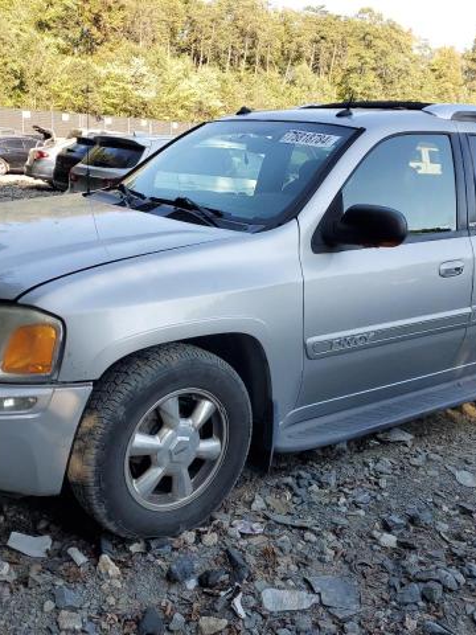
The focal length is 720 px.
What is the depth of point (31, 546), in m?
2.832
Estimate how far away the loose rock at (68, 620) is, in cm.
247.1
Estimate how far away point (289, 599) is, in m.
2.719
